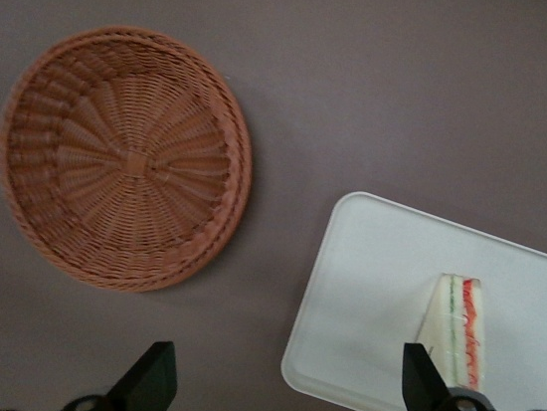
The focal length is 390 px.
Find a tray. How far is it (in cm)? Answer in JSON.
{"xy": [368, 280], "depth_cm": 48.3}
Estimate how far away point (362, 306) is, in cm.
48.5
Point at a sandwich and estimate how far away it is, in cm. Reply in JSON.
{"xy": [459, 324], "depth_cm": 43.2}
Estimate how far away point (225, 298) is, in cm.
49.1
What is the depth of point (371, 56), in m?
0.46
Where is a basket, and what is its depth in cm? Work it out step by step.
Pixel: (124, 158)
Endpoints: (36, 61), (212, 256)
Apparent size = sqrt((212 - 36)^2 + (256 - 61)^2) = 263 px
Actual size ≈ 28.5 cm
Depth = focal length * actual size / apparent size = 390 * 28.5 / 263 = 42.3 cm
